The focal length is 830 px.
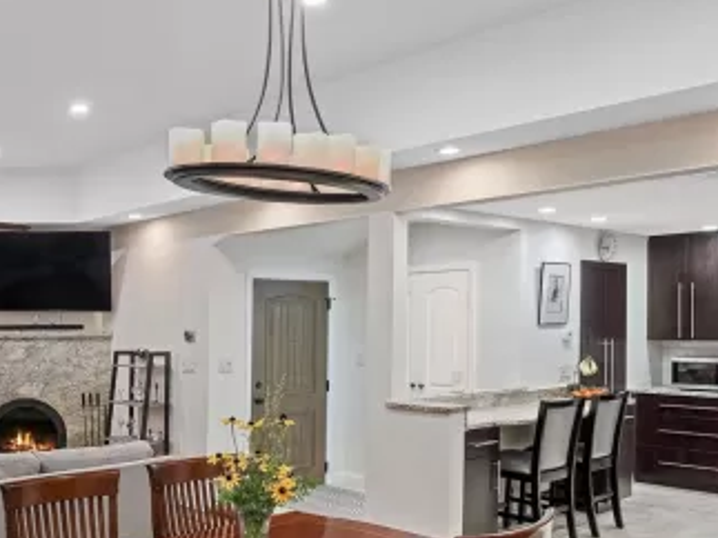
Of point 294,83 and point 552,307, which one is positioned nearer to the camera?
point 294,83

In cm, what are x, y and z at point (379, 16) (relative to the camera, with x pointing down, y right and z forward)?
(-116, 6, 400)

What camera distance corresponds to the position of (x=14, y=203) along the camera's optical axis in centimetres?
731

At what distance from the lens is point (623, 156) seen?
4.47 metres

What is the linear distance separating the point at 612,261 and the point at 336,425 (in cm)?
322

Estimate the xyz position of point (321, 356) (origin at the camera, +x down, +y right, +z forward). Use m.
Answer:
(0.82, -0.38, 7.75)

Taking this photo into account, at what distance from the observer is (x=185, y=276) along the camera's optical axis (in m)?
7.07

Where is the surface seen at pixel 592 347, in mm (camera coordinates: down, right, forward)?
(778, 2157, 8524)

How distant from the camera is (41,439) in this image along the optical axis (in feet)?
25.1

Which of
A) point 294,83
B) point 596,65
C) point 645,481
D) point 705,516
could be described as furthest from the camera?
point 645,481

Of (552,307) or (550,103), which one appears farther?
(552,307)

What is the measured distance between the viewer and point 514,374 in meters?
7.60

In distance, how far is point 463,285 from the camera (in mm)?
7574

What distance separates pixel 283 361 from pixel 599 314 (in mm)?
3173

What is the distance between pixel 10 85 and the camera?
4714 mm

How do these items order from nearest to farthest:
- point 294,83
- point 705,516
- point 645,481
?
point 294,83 < point 705,516 < point 645,481

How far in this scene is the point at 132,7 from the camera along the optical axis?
3649 millimetres

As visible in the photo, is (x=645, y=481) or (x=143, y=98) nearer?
(x=143, y=98)

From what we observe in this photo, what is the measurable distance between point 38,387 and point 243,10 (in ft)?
16.9

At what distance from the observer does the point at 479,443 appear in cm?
557

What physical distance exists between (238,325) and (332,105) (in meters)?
2.55

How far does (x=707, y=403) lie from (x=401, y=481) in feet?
13.4

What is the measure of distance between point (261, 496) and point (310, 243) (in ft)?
16.0
